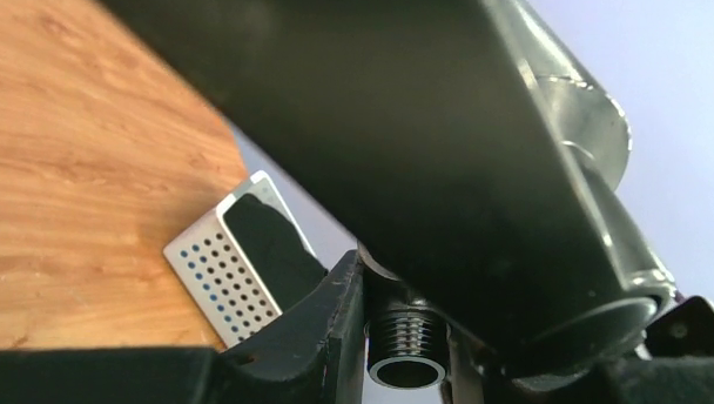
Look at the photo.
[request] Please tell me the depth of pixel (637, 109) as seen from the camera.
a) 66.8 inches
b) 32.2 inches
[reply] b
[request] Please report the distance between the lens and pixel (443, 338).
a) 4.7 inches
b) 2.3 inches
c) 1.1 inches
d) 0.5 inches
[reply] a
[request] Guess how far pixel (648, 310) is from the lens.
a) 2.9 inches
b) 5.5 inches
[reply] a
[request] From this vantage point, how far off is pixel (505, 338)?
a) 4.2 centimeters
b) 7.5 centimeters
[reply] b
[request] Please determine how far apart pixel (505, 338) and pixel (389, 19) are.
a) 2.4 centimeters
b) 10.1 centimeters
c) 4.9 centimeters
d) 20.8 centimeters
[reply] c
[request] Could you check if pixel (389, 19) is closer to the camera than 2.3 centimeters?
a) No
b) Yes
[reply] a
